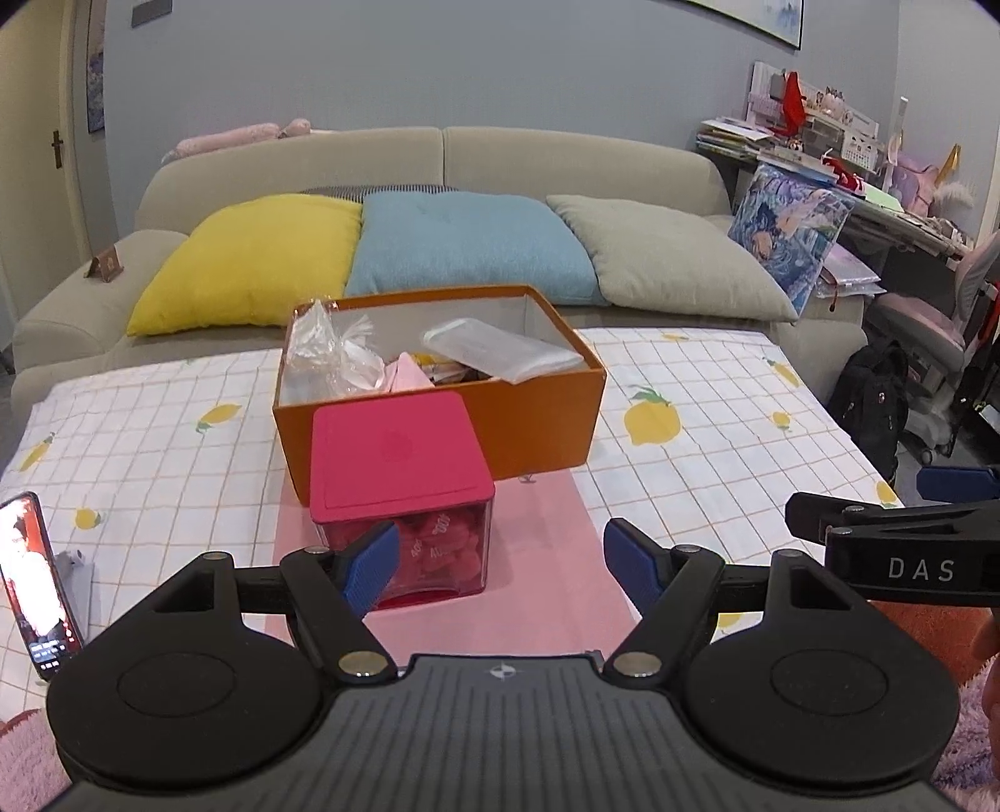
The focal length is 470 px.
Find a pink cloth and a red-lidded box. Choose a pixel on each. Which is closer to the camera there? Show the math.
Pink cloth: pixel (550, 599), depth ≈ 36.2 cm
Red-lidded box: pixel (404, 461), depth ≈ 31.0 cm
Comparison: 31.0 < 36.2
Closer: red-lidded box
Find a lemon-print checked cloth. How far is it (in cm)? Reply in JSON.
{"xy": [154, 466], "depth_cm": 43.1}
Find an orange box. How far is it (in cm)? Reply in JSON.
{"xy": [532, 426], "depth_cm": 43.1}
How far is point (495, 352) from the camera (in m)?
0.416
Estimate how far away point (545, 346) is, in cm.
43.8
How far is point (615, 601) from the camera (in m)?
0.361
